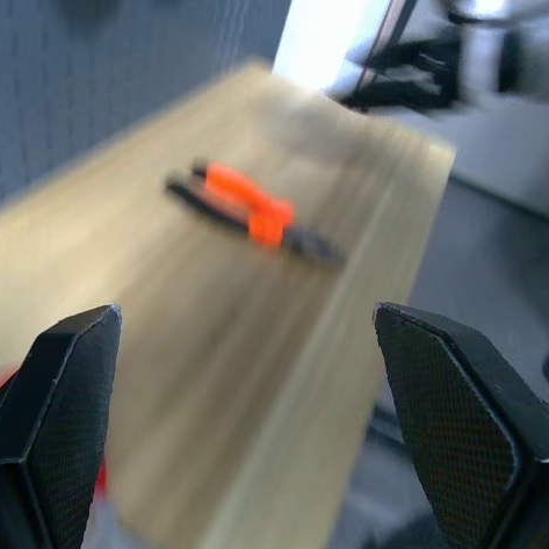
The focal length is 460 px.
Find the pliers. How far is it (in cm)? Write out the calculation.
Location: (215, 190)
Endpoints: (189, 176), (342, 259)
Span in pixels = √((342 − 189)² + (259 − 176)²) = 174 px
Physical span ≈ 14.9 cm
Depth = focal length × physical span ÷ span in pixels = 460 × 14.9 ÷ 174 = 39.4 cm
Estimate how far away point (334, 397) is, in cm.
27.6
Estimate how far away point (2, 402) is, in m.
0.066
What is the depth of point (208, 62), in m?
0.548
